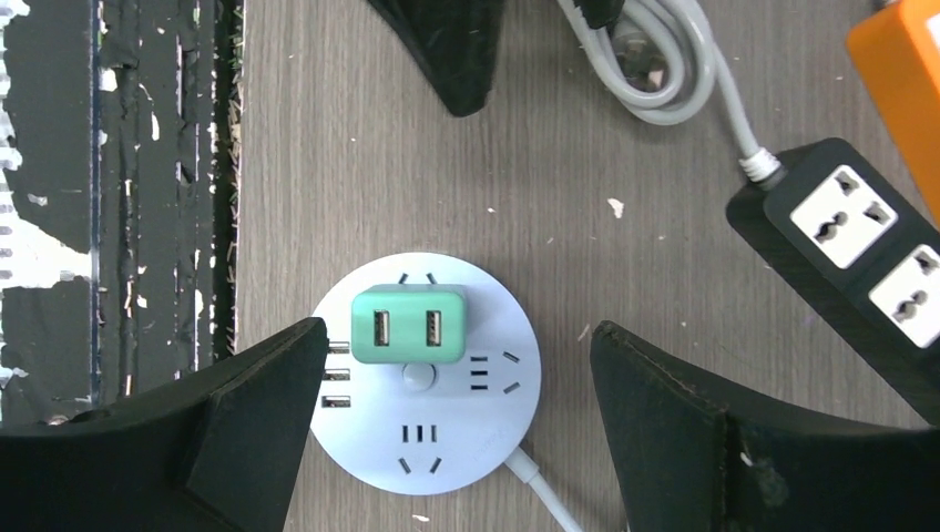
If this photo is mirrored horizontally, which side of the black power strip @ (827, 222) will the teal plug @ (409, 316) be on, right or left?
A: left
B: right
B
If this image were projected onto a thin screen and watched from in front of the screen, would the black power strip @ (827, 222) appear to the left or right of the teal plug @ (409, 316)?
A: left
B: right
B
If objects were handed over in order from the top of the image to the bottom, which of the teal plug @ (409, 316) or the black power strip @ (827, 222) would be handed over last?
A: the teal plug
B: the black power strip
A
